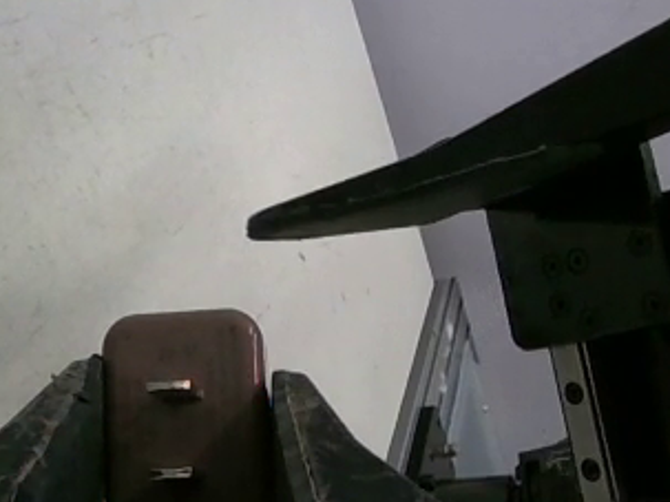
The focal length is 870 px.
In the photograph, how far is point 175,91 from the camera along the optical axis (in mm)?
363

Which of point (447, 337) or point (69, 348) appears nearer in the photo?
point (69, 348)

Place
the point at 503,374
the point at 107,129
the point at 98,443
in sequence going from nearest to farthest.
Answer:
the point at 98,443
the point at 107,129
the point at 503,374

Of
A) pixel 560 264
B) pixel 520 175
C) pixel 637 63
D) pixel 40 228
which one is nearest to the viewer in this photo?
pixel 637 63

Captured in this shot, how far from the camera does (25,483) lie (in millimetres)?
87

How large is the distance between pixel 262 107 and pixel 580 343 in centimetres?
26.8

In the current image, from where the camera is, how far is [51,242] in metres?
0.260

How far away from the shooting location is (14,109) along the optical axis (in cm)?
25.5

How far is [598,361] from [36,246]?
16.0 centimetres

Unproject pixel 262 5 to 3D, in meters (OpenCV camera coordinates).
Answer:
(-0.041, -0.135, 0.484)

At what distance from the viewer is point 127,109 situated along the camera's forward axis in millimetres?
320

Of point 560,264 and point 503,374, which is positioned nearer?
point 560,264

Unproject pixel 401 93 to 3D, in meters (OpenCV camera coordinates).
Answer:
(0.054, -0.131, 0.750)

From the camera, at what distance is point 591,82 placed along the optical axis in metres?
0.188

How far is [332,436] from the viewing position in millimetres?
108

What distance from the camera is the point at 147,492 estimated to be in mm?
129

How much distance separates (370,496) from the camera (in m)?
0.089

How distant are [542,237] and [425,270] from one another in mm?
517

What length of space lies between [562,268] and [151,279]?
0.151 meters

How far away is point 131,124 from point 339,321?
21.9 centimetres

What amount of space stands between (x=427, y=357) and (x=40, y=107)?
48.1cm

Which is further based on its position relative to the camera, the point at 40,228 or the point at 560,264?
the point at 40,228

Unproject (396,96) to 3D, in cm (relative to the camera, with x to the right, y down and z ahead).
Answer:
(5.0, -13.0, 75.1)
